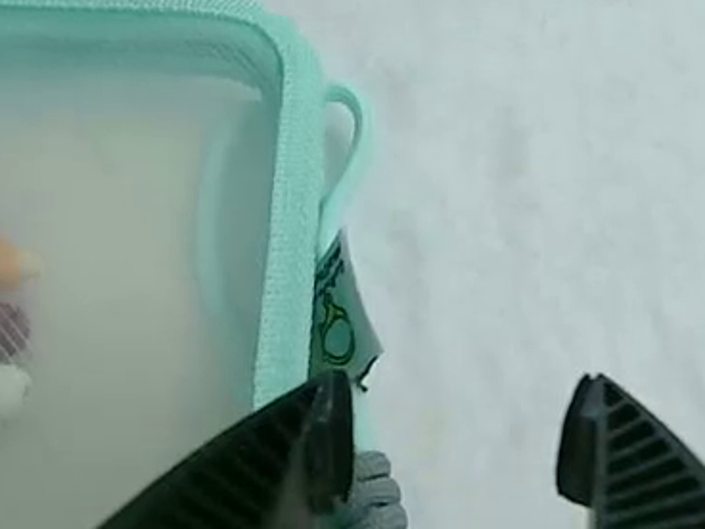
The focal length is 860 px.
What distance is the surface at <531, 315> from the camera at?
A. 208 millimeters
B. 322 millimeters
A
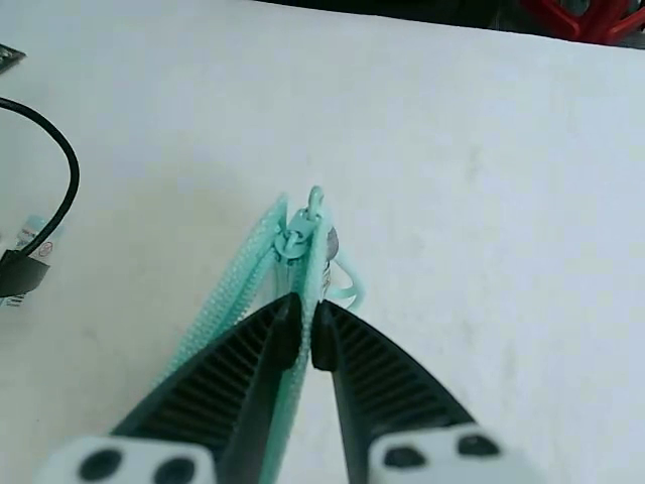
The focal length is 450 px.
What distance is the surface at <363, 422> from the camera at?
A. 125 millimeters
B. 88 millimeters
B
